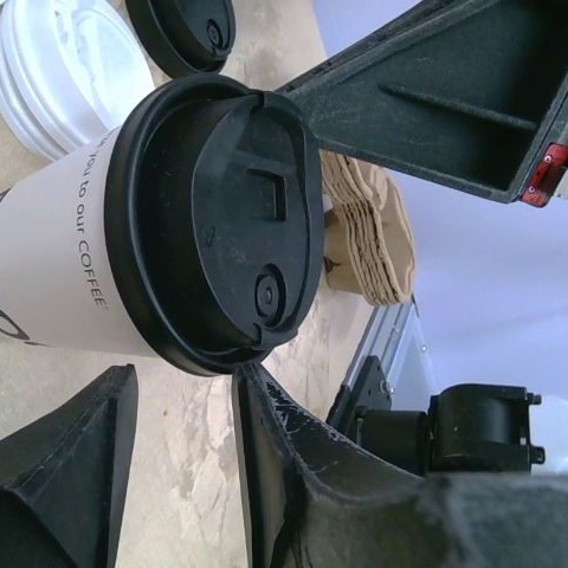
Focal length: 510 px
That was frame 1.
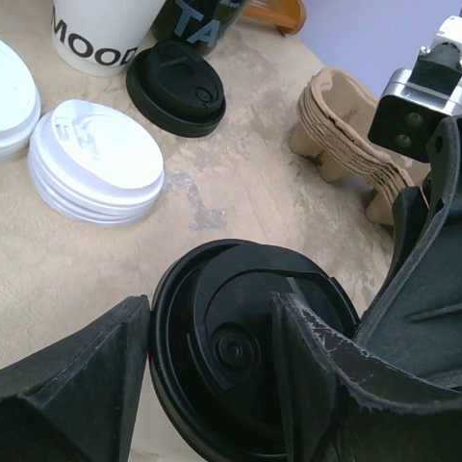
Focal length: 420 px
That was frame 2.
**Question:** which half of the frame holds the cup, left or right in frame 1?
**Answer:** left

